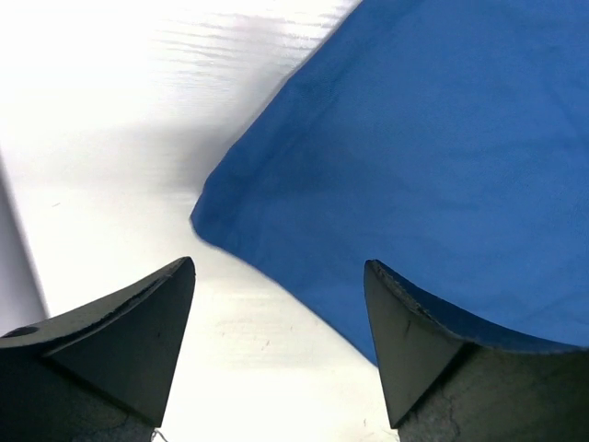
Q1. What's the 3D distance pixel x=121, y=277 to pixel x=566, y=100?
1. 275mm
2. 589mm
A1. 1

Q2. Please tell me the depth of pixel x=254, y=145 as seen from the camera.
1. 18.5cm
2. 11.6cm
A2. 1

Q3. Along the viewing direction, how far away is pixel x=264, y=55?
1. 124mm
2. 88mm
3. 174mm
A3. 3

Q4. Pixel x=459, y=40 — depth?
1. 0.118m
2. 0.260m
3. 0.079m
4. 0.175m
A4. 4

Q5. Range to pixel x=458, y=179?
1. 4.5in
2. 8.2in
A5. 2

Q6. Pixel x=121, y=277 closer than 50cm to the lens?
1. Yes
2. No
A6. 1

